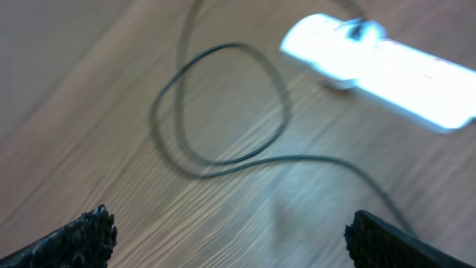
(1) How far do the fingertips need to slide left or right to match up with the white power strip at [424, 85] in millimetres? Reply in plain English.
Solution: Just about 192 millimeters right.
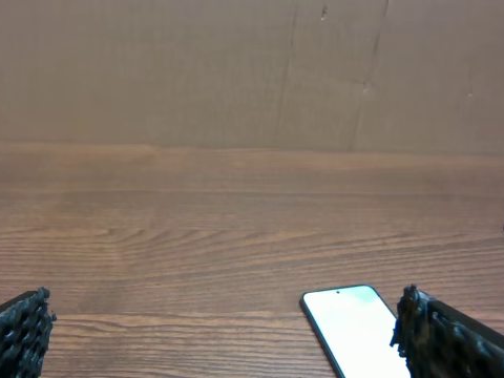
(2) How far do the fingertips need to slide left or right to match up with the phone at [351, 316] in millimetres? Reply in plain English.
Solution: Just about 122 millimeters right.
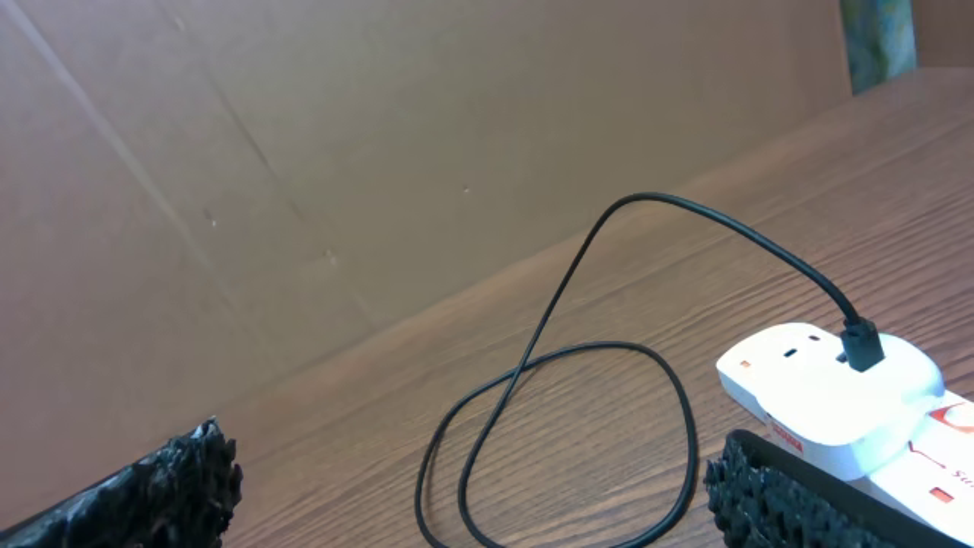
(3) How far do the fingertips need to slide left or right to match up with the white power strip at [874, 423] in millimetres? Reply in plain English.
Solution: Just about 163 millimeters right.
